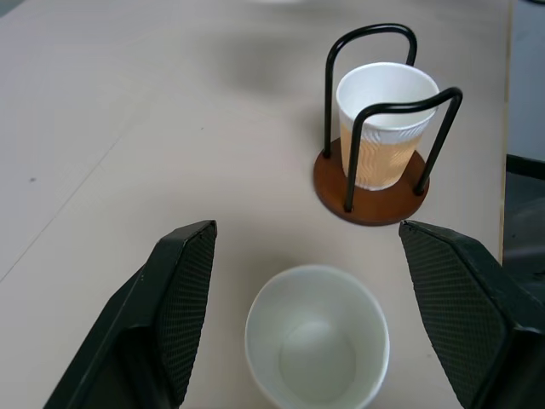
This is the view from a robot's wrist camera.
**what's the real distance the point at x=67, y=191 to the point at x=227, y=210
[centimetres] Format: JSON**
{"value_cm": 18.5}

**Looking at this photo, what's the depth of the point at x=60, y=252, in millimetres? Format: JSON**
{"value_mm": 321}

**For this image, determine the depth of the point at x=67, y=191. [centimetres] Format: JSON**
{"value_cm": 36.0}

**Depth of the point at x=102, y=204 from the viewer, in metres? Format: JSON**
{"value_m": 0.345}

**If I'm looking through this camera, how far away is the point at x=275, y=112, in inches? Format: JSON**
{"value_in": 15.1}

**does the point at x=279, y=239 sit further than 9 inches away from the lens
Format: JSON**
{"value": true}

